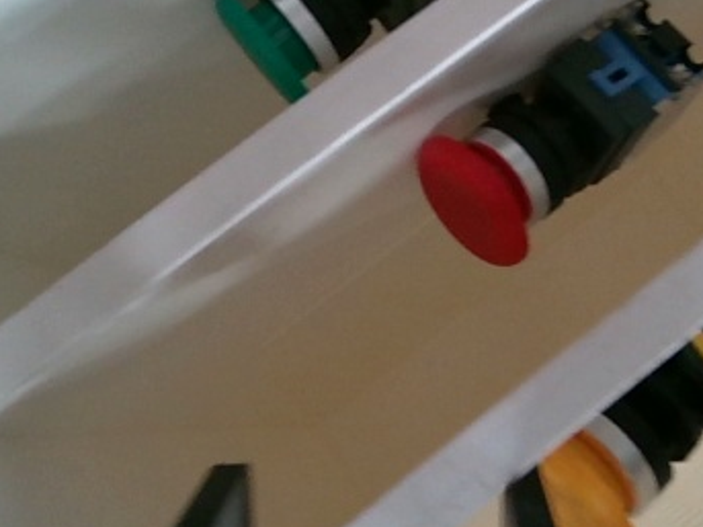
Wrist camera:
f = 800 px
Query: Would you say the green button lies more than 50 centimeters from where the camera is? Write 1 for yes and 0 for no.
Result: 0
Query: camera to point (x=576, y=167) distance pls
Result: 19.2 centimeters from the camera.
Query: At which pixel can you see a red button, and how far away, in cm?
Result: (x=476, y=197), 18.8 centimeters
